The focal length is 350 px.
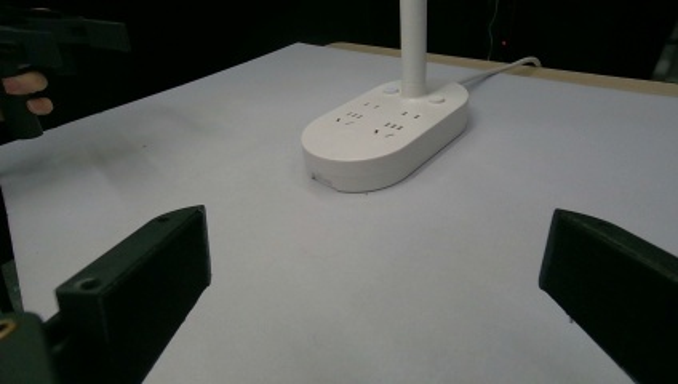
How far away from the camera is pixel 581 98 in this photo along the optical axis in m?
0.348

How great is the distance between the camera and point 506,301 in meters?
0.182

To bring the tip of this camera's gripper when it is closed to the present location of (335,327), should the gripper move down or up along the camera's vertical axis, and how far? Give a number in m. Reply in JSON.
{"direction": "down", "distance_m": 0.066}

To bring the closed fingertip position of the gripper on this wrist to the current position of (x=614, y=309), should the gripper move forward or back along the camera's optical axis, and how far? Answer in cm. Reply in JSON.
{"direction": "back", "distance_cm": 4.6}

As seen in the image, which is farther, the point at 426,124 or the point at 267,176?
the point at 267,176

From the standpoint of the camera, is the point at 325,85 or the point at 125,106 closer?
the point at 325,85

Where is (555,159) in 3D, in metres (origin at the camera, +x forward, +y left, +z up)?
(0.273, -0.171, 0.026)

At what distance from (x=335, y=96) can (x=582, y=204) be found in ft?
0.984

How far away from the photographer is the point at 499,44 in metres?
1.772

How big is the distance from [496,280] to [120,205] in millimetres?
312

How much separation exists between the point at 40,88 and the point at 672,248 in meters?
0.508

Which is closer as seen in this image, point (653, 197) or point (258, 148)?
point (653, 197)

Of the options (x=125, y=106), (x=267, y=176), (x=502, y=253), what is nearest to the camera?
(x=502, y=253)

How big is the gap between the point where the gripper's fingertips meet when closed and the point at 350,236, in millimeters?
128

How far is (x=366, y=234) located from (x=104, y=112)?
1.689ft

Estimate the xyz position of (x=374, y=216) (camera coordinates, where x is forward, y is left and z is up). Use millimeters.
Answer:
(251, -26, -18)

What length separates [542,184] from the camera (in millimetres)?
251

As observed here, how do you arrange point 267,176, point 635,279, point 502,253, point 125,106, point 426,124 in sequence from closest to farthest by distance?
point 635,279, point 502,253, point 426,124, point 267,176, point 125,106

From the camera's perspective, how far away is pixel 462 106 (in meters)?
0.307

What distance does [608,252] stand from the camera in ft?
0.219

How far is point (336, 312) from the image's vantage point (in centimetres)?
19.2

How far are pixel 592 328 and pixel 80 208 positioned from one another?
38.2cm

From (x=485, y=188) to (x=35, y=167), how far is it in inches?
19.44

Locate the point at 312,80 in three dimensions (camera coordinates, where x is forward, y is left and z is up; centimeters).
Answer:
(51.0, 3.8, 16.3)

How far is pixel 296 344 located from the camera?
7.10 inches

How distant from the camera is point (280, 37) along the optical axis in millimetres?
766

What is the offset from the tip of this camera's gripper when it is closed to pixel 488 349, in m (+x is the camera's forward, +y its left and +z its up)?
(0.051, -0.062, -0.068)
